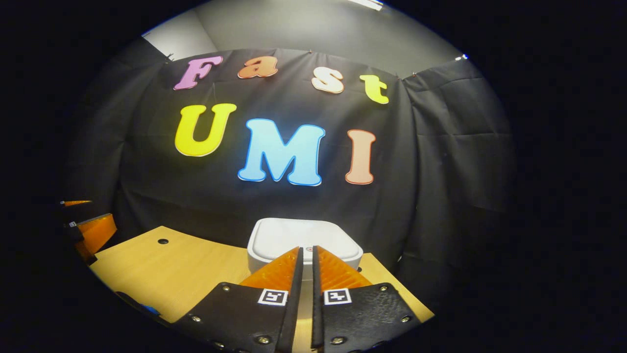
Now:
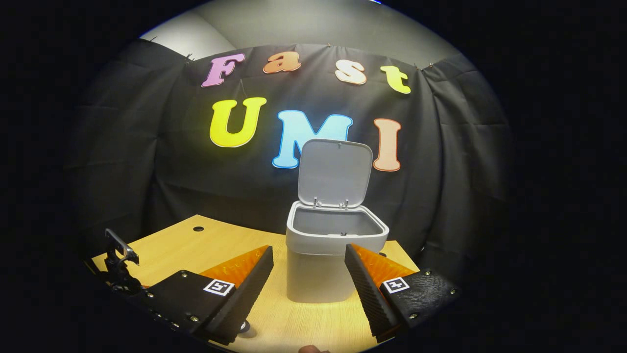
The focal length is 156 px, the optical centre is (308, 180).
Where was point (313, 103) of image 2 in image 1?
[285, 112]
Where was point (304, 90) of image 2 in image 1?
[277, 98]
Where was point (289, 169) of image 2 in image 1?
[256, 183]
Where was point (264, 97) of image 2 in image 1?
[234, 104]
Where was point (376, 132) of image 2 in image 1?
[349, 144]
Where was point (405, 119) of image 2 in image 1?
[381, 130]
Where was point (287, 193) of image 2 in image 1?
[253, 207]
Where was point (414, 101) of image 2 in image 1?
[392, 112]
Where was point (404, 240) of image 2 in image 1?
[379, 252]
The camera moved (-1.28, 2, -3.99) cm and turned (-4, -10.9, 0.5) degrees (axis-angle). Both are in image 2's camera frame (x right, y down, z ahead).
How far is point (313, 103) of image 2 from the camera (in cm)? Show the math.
Match in image 1: (285, 112)
Lens distortion: too large to triangulate
Depth ≈ 65.4 cm
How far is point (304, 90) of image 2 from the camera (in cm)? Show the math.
Match in image 1: (277, 98)
Lens distortion: too large to triangulate
Depth ≈ 64.4 cm
